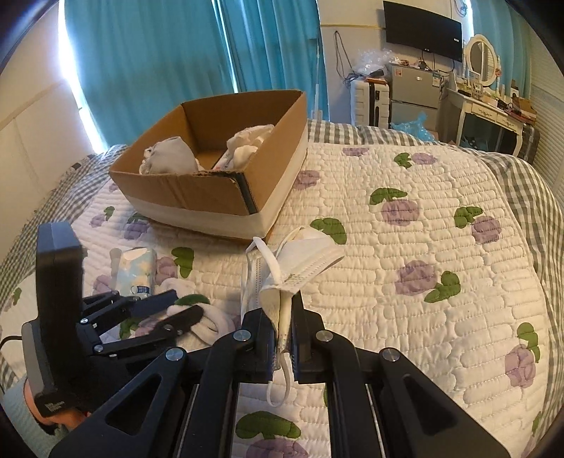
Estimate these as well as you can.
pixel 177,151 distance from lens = 214 mm
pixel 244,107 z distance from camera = 279 mm
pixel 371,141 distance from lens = 340 mm
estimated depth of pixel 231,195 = 172 mm
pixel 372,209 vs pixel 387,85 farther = pixel 387,85
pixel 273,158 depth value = 191 mm
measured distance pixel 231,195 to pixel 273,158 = 54 mm
